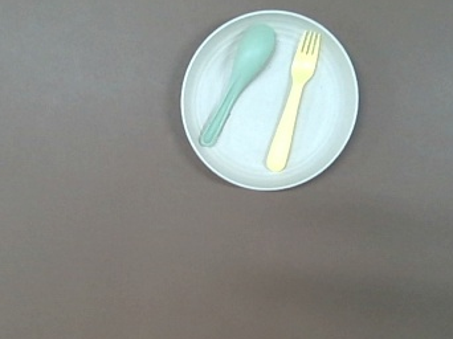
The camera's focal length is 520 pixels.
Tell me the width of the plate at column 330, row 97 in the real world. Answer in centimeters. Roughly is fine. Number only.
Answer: 19
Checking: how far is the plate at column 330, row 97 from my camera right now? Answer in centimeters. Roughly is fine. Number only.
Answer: 57
